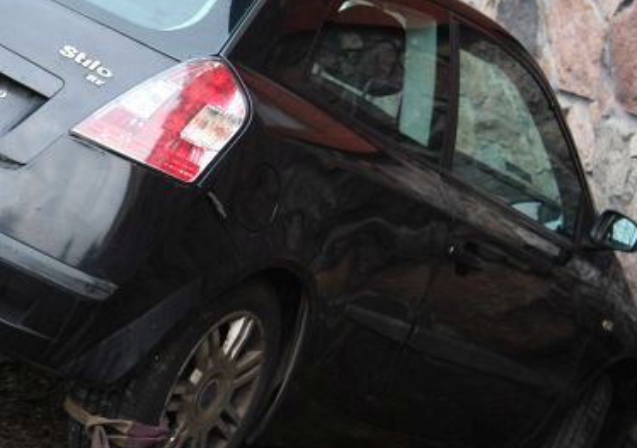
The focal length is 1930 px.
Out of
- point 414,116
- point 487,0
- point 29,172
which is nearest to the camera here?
point 29,172

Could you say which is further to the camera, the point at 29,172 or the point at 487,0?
the point at 487,0

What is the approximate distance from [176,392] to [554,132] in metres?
2.07

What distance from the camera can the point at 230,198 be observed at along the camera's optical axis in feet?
16.0

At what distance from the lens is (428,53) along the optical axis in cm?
589

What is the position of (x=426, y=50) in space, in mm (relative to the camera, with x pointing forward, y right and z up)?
(5891, 329, 529)

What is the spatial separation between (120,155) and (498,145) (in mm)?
1896

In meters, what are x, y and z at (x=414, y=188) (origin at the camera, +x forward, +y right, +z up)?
(5.64, 0.28, 0.10)

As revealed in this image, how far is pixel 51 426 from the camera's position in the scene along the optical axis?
20.6 ft

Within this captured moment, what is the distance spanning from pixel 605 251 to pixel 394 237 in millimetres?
1425

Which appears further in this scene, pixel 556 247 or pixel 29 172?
pixel 556 247

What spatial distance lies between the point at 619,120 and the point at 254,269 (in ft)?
9.58

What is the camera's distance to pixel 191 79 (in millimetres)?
4814

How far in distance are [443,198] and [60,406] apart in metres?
1.62

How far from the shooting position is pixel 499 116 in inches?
247

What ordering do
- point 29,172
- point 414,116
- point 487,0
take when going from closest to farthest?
point 29,172 < point 414,116 < point 487,0

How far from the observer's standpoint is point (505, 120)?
6312 millimetres

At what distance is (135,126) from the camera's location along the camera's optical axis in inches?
186

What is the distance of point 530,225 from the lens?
6.31 meters

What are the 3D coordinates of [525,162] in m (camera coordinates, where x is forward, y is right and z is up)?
(6.45, 0.69, 0.20)

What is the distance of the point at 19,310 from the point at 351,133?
3.78 ft

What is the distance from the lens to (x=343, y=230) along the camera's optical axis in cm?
534
